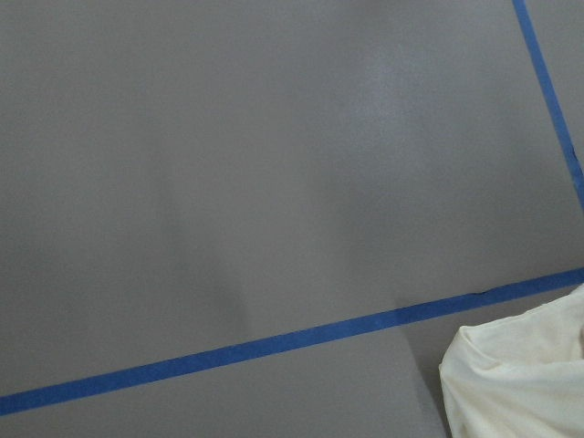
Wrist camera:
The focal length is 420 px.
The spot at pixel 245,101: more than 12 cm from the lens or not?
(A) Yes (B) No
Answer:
(A)
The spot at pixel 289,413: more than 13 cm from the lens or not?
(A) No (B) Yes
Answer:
(B)
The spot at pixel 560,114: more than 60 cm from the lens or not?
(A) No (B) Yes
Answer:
(A)
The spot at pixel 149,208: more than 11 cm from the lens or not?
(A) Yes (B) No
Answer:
(A)
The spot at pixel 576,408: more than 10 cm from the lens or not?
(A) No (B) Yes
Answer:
(B)
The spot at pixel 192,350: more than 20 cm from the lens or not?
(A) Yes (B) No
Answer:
(A)
